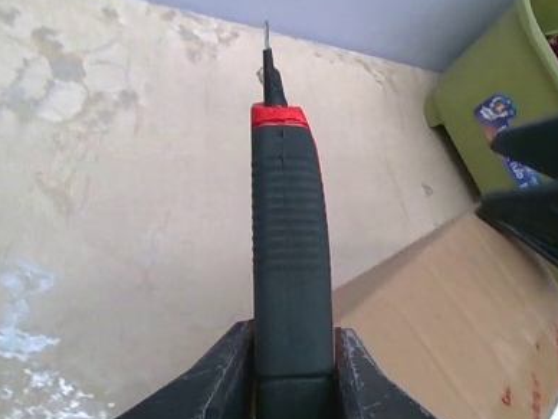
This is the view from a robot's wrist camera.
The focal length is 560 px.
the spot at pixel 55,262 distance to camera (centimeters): 35.5
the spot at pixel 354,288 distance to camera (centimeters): 24.7
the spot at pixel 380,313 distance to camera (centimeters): 22.0
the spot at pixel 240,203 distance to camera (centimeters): 45.7
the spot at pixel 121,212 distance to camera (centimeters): 39.6
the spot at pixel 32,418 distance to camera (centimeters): 30.7
